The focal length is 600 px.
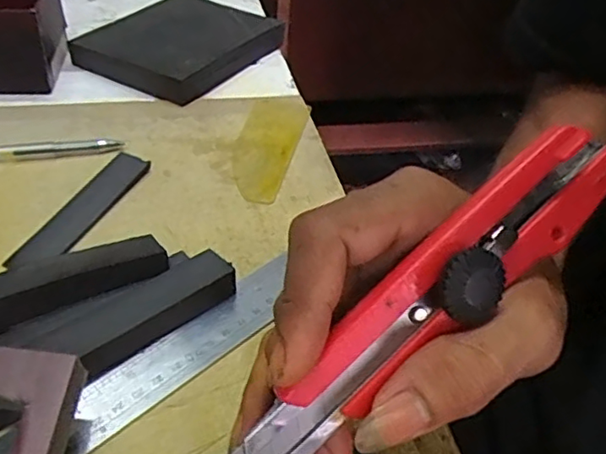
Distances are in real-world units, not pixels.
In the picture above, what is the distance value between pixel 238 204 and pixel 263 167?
0.042m

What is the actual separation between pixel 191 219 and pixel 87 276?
0.080m

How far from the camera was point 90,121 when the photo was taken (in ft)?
1.398

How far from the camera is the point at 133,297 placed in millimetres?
275

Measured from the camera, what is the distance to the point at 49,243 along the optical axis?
31.7 cm

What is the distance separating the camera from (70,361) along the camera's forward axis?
0.215 metres

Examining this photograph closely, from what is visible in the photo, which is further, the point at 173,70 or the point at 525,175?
the point at 173,70

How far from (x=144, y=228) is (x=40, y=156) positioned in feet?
0.329

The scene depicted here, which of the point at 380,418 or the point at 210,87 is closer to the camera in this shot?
the point at 380,418

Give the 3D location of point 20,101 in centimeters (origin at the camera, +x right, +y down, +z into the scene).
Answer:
(-21.1, -9.4, 44.2)

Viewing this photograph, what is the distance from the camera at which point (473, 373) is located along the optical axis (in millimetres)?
166

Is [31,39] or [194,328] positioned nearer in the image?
[194,328]

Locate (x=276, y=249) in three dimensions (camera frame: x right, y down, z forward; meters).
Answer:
(-0.015, 0.012, 0.333)

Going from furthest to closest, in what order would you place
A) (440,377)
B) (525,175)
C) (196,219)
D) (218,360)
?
(196,219) → (218,360) → (525,175) → (440,377)

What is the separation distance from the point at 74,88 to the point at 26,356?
0.306 metres

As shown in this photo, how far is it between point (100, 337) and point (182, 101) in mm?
241

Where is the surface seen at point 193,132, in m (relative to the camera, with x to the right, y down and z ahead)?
(-0.077, -0.066, 0.419)

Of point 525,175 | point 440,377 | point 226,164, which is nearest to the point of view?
point 440,377

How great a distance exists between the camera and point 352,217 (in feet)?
0.575

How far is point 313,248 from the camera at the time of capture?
168mm

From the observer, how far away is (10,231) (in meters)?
0.326

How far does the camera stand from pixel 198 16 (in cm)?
54.0

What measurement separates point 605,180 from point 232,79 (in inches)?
13.58
